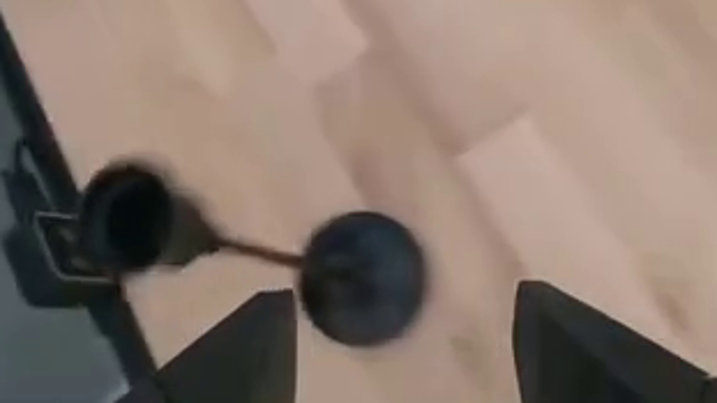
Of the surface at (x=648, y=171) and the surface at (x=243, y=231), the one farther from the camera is the surface at (x=243, y=231).
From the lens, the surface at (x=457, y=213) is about 38.3 cm away.
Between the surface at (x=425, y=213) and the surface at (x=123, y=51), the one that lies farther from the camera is the surface at (x=123, y=51).
